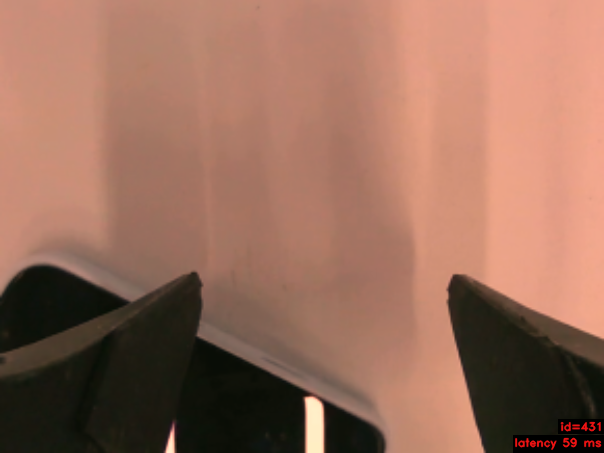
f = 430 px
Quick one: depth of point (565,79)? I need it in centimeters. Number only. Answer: 17.8
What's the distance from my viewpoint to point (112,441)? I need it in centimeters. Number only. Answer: 9.1
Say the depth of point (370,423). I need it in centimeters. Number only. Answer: 16.4
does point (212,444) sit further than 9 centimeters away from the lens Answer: yes
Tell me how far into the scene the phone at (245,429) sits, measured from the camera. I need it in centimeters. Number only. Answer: 15.8
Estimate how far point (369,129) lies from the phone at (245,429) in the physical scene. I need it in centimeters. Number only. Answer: 12.2
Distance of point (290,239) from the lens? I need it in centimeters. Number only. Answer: 16.2
